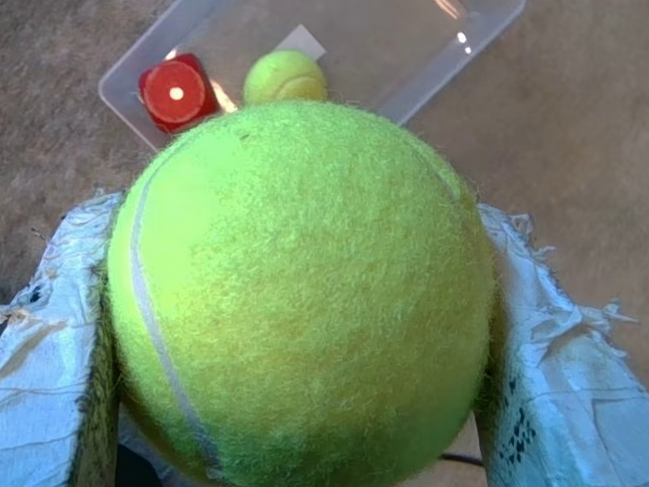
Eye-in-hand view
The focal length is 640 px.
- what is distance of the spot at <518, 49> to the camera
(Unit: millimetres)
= 558
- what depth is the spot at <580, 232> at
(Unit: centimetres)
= 59.6
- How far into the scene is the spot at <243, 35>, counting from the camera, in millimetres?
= 525
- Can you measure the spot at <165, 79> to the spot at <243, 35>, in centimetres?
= 8.7
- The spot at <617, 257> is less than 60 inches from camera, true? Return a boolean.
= True
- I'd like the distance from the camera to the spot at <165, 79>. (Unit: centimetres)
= 47.4
